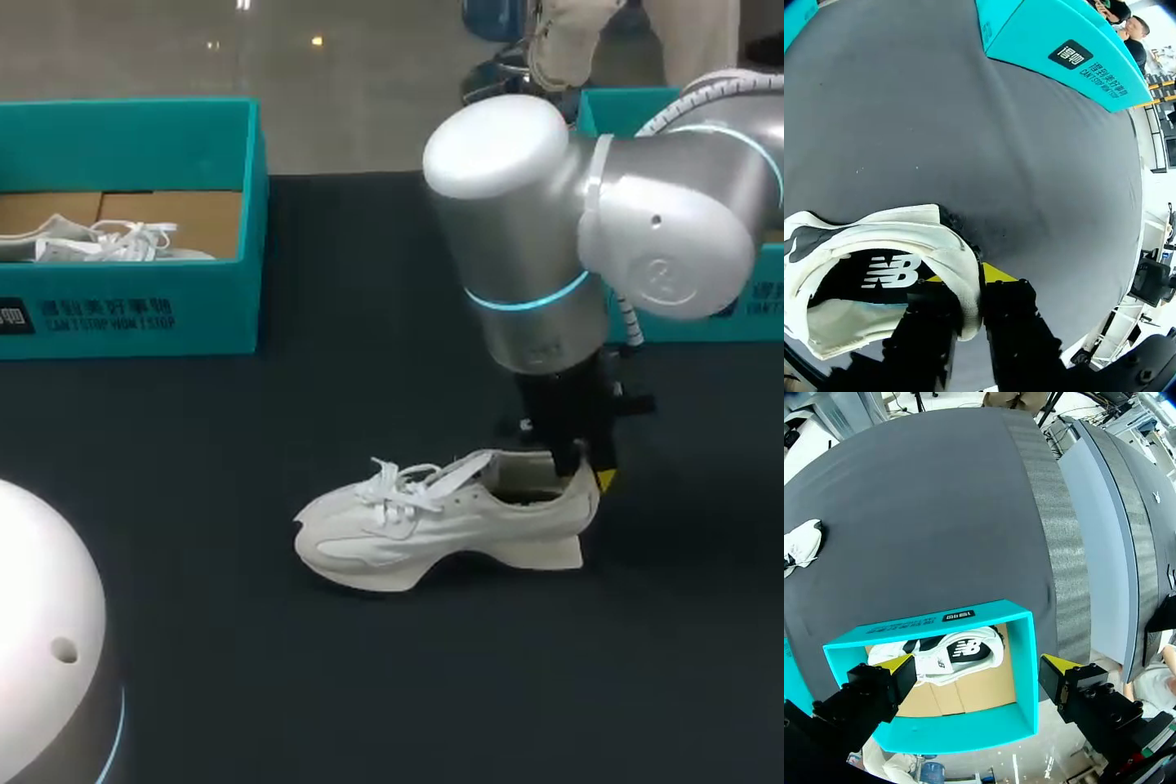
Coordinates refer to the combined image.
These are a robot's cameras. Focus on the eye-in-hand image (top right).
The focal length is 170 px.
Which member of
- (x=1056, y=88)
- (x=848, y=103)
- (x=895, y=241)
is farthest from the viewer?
(x=1056, y=88)

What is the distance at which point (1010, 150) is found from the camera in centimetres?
19.8

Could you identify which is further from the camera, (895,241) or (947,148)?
(947,148)

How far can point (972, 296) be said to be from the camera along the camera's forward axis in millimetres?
79

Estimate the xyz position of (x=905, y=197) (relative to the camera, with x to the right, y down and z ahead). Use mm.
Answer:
(-73, 1, 159)

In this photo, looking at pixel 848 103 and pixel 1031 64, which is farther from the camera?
pixel 1031 64

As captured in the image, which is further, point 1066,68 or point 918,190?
point 1066,68

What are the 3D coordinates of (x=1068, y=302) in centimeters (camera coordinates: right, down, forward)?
(17.9, 20.9, 25.9)

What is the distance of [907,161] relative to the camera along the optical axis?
158 millimetres

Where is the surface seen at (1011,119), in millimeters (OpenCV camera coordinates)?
(40, -97, 199)

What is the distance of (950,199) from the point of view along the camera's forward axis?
175 millimetres

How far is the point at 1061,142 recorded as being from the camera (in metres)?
0.230

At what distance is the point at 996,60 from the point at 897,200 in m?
0.230

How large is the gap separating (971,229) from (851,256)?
125 millimetres

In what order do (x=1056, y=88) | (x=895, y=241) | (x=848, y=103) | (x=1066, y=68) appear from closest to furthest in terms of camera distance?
(x=895, y=241) < (x=848, y=103) < (x=1066, y=68) < (x=1056, y=88)

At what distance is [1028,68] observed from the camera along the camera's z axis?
20.7 centimetres

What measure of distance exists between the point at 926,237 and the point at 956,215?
8.3 centimetres

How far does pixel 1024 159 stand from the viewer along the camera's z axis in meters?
0.205

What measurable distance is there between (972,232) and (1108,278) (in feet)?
1.387

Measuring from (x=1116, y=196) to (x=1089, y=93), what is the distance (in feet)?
0.773

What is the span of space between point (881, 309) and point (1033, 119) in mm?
269

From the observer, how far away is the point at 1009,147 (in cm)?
19.8

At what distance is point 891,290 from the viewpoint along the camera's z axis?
0.102m
